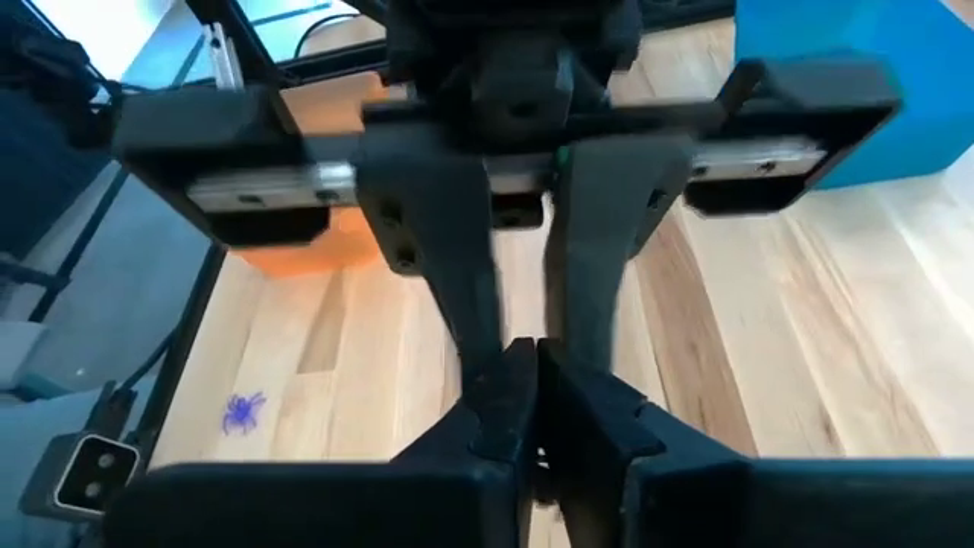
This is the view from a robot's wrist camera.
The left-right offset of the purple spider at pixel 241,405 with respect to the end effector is 0.201 metres left.
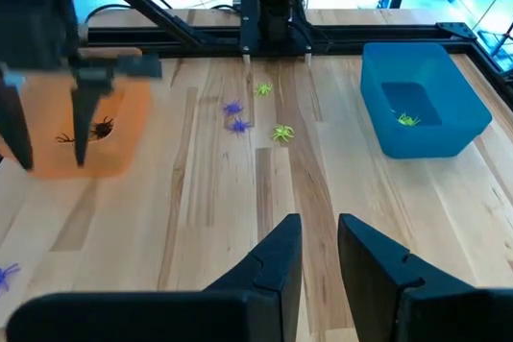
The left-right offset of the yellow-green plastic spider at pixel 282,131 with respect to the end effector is 0.028 metres left.
